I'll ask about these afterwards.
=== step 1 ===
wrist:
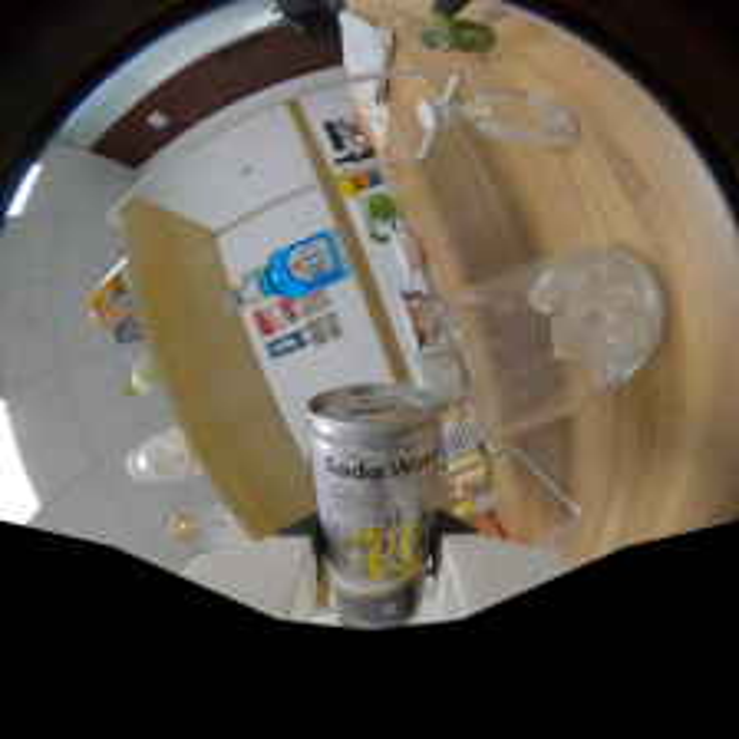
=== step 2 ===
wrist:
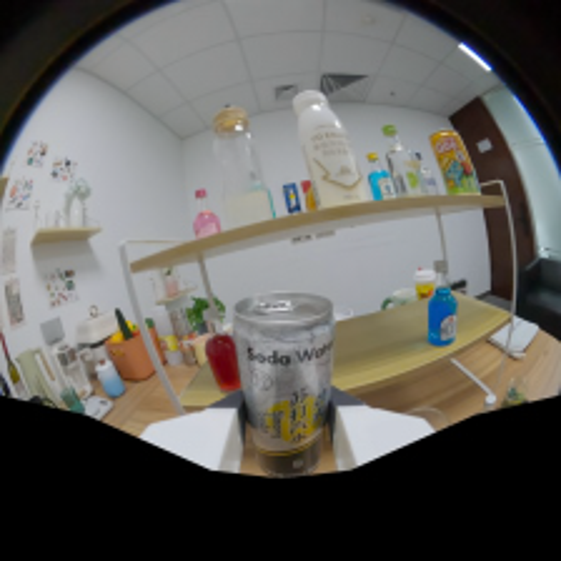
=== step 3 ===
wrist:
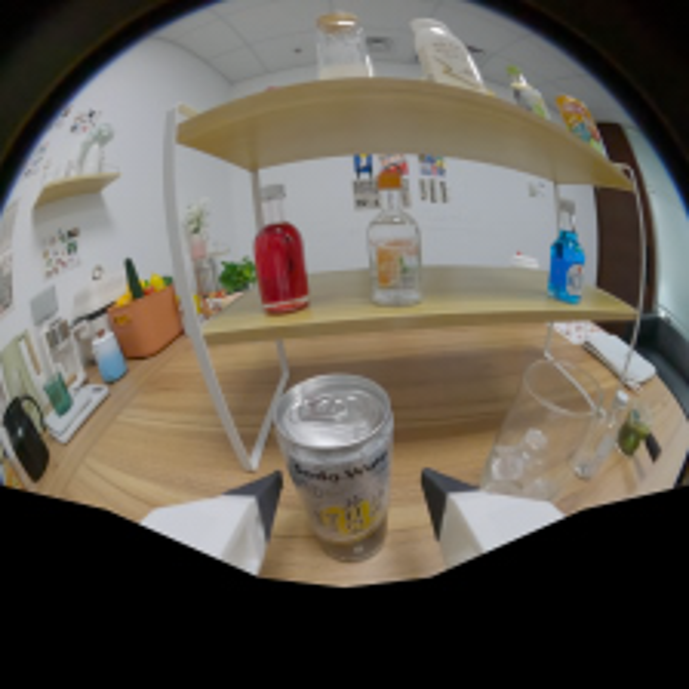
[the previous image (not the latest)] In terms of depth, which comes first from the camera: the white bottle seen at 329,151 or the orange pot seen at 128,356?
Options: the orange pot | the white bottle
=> the white bottle
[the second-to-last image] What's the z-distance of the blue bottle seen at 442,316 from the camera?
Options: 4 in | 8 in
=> 8 in
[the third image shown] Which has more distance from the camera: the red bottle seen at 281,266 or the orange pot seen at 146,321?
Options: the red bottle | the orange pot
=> the orange pot
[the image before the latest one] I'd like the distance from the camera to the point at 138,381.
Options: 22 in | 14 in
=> 22 in
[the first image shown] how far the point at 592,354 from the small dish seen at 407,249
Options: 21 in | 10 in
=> 21 in
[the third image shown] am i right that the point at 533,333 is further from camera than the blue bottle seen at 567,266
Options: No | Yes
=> Yes
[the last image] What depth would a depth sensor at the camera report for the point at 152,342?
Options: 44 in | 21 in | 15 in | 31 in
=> 21 in
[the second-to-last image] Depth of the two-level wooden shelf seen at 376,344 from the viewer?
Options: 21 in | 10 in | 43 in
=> 10 in
